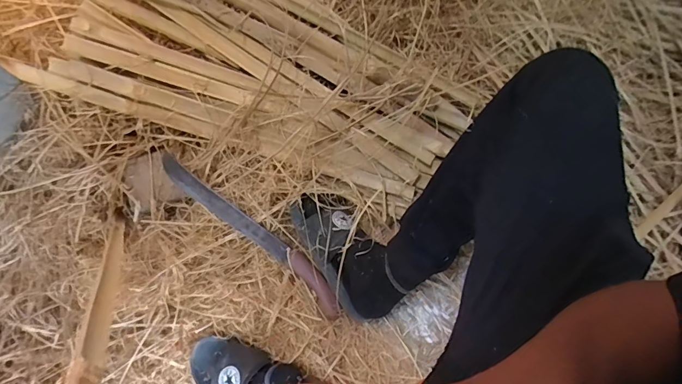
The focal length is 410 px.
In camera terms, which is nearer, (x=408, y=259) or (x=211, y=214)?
(x=408, y=259)

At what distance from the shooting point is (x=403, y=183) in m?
0.731

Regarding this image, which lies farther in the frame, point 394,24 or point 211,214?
point 394,24

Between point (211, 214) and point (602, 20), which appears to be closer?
point (211, 214)

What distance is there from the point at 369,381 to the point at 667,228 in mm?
605

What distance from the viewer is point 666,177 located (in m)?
0.782

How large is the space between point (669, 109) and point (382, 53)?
628mm

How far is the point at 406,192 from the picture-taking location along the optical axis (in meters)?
0.733

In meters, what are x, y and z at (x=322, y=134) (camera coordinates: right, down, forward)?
(-0.034, -0.107, 0.752)

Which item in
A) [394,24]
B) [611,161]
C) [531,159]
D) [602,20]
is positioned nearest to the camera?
[611,161]

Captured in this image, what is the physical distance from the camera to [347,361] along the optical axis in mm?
700

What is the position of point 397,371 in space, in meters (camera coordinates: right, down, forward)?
(0.097, 0.309, 0.700)

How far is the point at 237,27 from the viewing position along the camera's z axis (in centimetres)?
74.6

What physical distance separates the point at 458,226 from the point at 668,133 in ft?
1.903

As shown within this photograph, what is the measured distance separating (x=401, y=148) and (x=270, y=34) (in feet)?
1.030

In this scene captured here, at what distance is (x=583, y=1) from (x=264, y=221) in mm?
851

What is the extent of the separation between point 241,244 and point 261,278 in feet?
0.230

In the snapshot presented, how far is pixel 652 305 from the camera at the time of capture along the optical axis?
25.1 cm

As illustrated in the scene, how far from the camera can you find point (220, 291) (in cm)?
70.0

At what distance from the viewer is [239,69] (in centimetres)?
76.3

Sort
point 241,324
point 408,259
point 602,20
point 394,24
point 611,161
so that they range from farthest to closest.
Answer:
point 602,20 → point 394,24 → point 241,324 → point 408,259 → point 611,161

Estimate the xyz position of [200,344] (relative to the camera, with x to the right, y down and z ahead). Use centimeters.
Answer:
(-23.7, 25.7, 68.3)

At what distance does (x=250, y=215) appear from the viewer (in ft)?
2.371
